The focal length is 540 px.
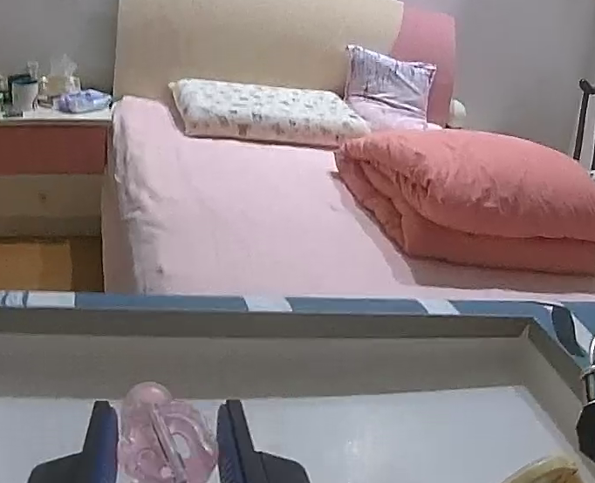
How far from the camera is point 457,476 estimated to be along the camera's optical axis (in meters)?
0.226

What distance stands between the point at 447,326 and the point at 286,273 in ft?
2.380

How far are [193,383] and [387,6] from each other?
7.151ft

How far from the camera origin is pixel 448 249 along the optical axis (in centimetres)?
118.0

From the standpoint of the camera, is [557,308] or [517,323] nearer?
[517,323]

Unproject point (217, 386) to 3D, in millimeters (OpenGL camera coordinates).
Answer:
(-36, -68, -243)

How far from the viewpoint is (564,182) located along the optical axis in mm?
1239

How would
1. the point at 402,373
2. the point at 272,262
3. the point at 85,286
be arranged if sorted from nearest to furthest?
1. the point at 402,373
2. the point at 272,262
3. the point at 85,286

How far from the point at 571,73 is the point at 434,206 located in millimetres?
2175

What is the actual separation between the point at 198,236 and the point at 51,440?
885 mm

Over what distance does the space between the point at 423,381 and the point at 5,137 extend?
1671mm

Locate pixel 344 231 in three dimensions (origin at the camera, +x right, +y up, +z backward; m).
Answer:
(0.108, 0.024, -1.232)

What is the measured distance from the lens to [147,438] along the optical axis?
113 mm

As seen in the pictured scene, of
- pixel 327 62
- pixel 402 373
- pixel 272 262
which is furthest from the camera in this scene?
pixel 327 62

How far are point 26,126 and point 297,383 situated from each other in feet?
5.315

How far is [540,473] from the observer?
182 mm

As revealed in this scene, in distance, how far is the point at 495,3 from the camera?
2311mm

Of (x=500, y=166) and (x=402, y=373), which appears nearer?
(x=402, y=373)

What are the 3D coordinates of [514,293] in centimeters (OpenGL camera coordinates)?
(50.3, -10.6, -115.6)

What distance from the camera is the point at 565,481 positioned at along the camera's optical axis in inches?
7.45

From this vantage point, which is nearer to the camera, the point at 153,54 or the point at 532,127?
the point at 153,54

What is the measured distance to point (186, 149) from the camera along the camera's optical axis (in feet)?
4.939

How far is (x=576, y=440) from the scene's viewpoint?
0.258m
